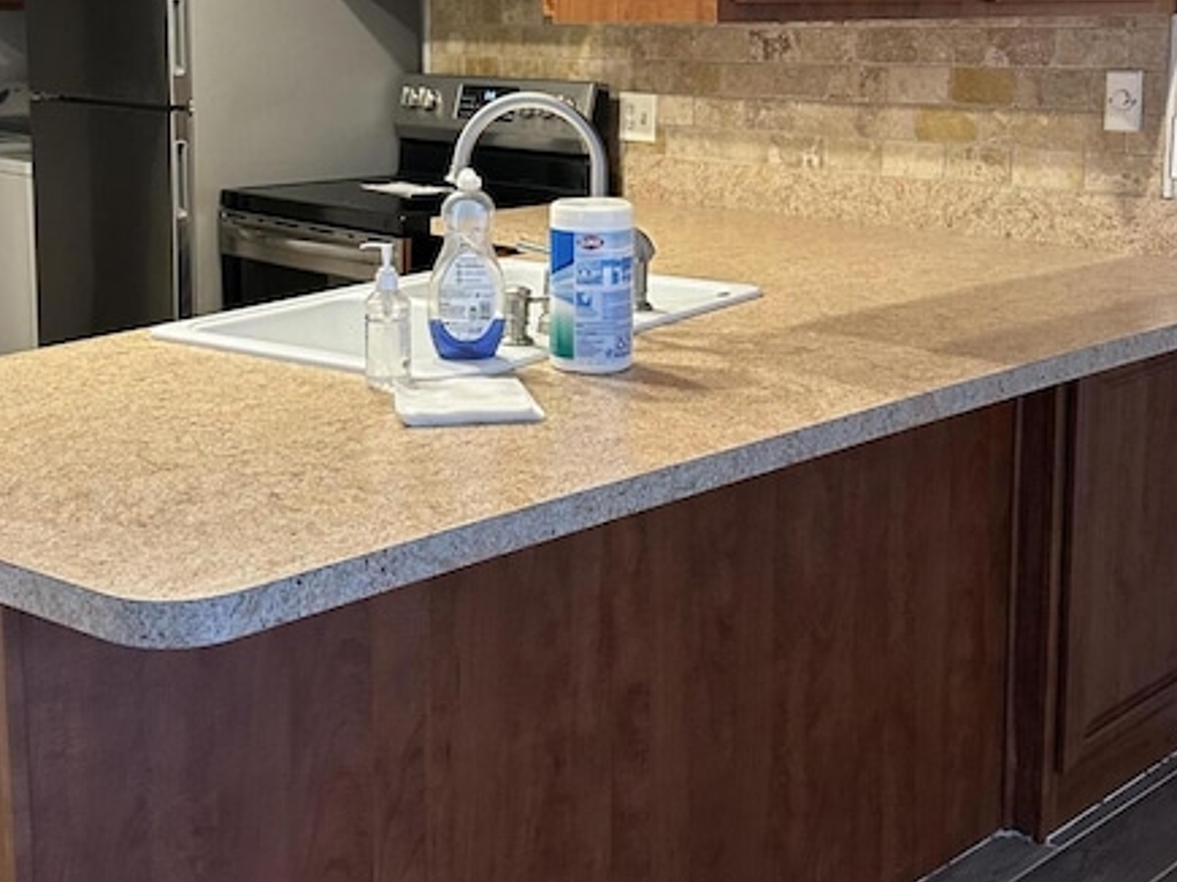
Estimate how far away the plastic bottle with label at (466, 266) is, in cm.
195.6
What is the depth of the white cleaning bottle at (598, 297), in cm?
199.2
